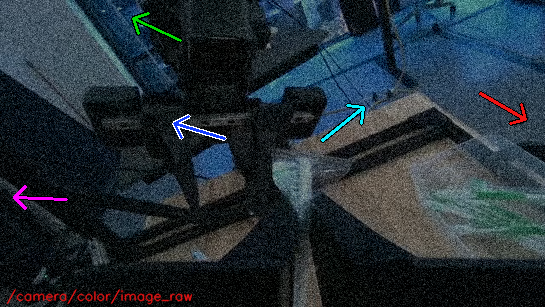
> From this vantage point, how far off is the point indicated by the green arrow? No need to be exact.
10 ft
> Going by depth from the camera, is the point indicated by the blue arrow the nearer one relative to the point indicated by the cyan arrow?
yes
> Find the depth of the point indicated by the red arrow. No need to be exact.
5 ft
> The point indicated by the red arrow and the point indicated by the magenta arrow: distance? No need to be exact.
12 ft
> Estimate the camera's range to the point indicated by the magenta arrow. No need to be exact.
7 ft
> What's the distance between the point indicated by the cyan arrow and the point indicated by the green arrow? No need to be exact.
9 ft
